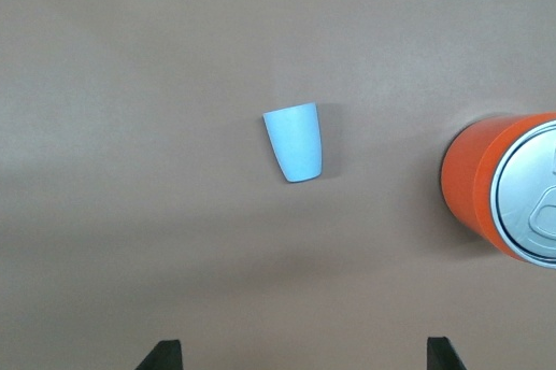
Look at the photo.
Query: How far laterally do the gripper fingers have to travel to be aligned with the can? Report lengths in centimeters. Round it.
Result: 25 centimeters to the right
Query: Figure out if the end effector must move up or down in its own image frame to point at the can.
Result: up
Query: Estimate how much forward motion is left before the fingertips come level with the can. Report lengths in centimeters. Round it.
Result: 29 centimeters
